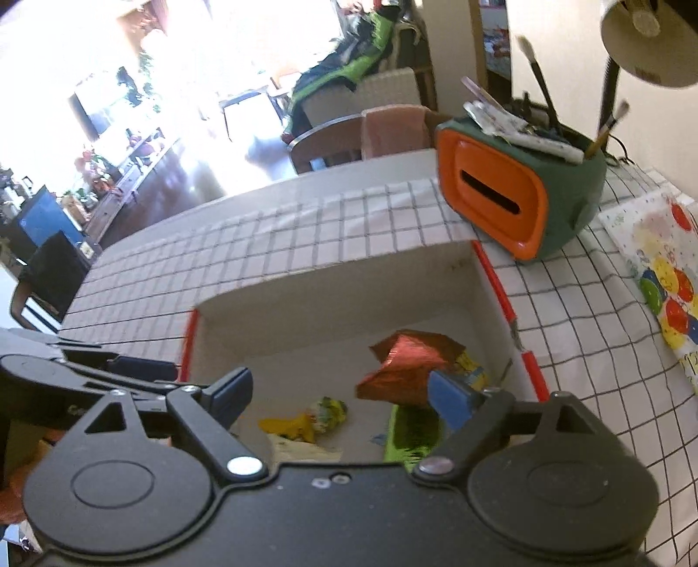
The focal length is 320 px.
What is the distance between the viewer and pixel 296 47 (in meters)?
3.386

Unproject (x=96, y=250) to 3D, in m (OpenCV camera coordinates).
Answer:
(-2.018, -0.385, 2.081)

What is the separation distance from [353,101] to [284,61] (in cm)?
291.8

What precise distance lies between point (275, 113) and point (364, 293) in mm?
3728

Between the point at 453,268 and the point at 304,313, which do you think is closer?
the point at 453,268

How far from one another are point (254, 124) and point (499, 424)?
3971 millimetres

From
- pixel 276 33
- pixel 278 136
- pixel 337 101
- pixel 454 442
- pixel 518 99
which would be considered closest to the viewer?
pixel 454 442

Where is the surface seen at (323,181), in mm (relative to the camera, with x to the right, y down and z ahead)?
(-36, -218, 587)

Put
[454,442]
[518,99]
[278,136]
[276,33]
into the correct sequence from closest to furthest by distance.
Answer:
[454,442] < [518,99] < [278,136] < [276,33]

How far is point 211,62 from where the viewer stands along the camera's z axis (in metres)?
3.266

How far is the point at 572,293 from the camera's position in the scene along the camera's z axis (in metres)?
0.320

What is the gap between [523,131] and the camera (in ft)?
0.959

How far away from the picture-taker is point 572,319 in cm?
30.0

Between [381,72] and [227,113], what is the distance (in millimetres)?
2308

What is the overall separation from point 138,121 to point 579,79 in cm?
442.6

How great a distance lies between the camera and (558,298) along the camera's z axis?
322mm

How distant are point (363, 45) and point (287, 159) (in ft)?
3.802

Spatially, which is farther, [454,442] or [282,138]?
[282,138]

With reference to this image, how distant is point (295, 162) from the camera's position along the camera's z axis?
0.748 metres

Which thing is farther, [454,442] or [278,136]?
[278,136]

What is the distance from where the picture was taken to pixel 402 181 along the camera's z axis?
0.529 meters

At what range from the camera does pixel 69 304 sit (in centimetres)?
100.1

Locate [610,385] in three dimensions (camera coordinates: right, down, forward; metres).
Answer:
(0.275, 0.091, 0.241)
